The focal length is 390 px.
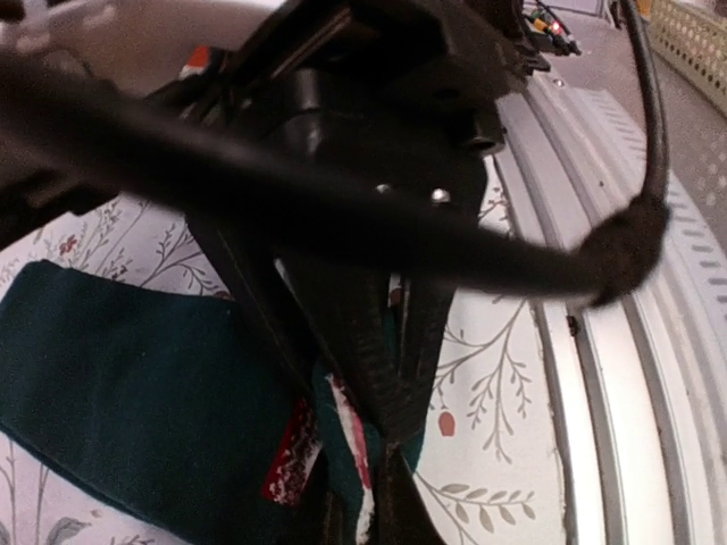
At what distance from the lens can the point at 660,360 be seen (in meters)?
0.12

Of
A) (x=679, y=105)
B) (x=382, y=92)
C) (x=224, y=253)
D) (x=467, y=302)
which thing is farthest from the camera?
(x=679, y=105)

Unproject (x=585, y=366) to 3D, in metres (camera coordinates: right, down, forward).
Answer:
(0.083, 0.036, 0.123)

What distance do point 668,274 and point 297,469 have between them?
0.18 meters

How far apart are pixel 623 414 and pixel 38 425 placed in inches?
8.77

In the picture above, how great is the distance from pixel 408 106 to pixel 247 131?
0.03 m

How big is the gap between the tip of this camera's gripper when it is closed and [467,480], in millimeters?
37

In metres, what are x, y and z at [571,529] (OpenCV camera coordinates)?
(0.066, 0.081, 0.088)

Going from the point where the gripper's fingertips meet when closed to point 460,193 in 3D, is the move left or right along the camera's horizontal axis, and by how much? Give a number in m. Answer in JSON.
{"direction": "right", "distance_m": 0.024}

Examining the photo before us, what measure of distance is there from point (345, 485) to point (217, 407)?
6.1cm

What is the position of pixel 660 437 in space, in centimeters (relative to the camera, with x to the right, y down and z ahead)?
(10.9, 6.2, 10.1)

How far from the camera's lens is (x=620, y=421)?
0.11 meters

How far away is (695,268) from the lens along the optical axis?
0.14 m

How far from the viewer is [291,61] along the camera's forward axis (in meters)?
0.07

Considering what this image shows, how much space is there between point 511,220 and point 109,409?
0.19 m

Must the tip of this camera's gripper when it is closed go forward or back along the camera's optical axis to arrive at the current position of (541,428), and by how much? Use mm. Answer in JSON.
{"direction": "forward", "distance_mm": 17}

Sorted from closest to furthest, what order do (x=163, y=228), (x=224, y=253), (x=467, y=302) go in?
(x=224, y=253) → (x=467, y=302) → (x=163, y=228)

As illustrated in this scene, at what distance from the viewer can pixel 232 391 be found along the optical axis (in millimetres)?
120

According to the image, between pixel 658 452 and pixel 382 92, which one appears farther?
pixel 658 452

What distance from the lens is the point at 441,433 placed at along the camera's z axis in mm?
114

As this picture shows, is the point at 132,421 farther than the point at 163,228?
No

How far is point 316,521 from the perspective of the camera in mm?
61

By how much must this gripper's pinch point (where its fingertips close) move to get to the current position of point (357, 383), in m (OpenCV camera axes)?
(-0.001, -0.027, -0.012)

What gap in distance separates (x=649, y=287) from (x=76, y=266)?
28.2 centimetres

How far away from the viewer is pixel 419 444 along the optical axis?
9.9 cm

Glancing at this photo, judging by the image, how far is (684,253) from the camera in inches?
5.87
